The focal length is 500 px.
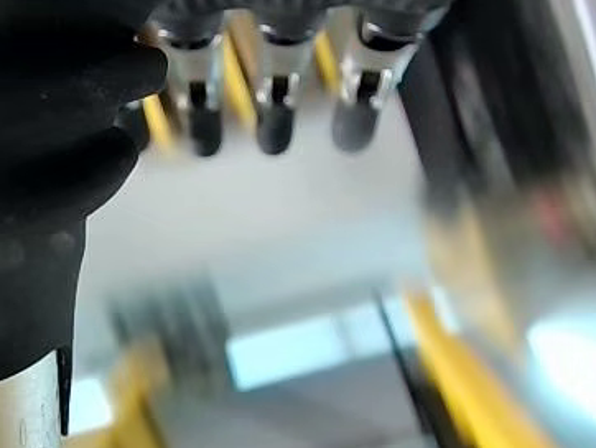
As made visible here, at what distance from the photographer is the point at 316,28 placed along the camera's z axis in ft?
0.38

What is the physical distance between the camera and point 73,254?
7.3 centimetres

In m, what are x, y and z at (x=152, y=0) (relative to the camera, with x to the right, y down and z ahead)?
(-0.019, -0.030, 0.063)

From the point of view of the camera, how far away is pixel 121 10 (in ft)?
0.20

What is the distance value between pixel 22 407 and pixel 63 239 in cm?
3.1

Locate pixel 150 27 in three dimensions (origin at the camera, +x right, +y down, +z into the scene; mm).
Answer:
(-30, -40, 96)

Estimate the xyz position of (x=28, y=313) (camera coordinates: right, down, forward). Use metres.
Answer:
(-0.039, 0.013, 0.068)

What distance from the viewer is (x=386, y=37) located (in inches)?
4.40

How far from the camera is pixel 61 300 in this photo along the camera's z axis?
0.244ft

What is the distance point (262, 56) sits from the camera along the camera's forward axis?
131 mm

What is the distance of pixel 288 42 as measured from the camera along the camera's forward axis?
0.407 ft

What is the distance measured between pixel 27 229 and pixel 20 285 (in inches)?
0.40

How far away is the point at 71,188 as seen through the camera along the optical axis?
0.203 feet

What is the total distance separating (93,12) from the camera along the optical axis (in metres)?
0.06
